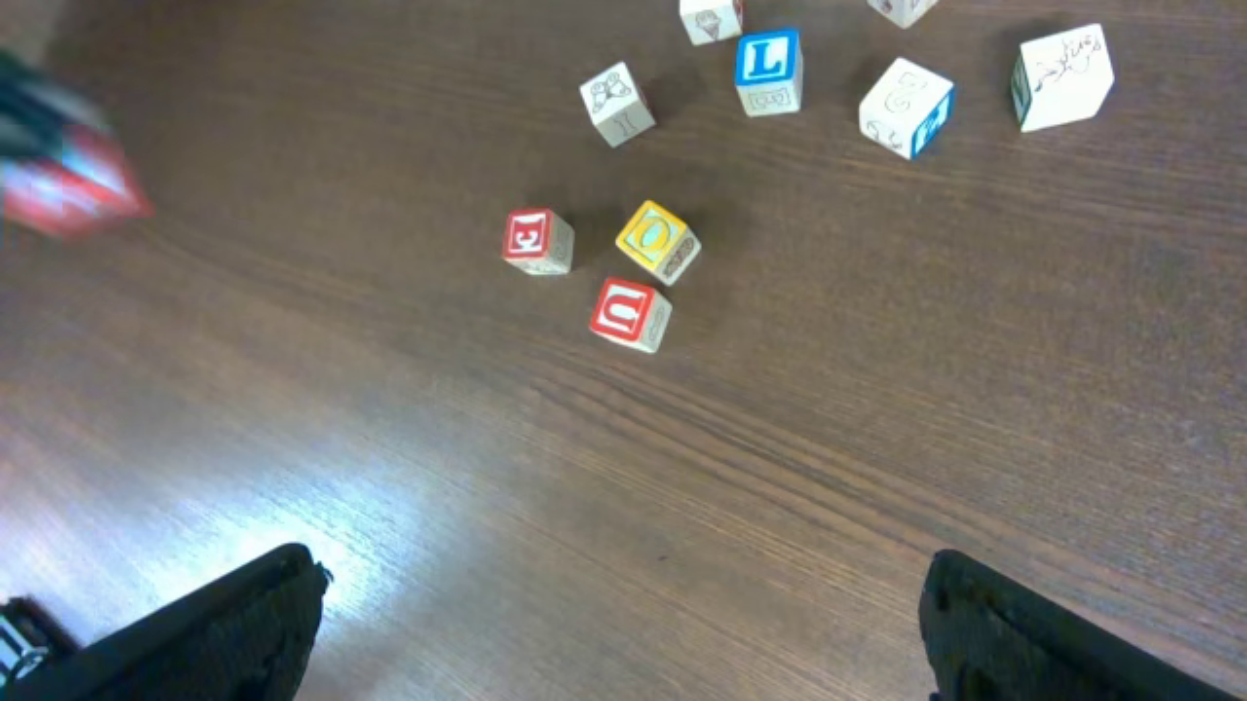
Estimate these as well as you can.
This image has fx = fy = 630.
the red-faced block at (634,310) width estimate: 3.8 centimetres
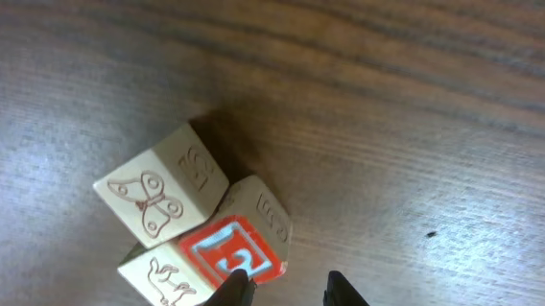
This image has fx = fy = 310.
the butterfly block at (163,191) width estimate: 3.9 centimetres
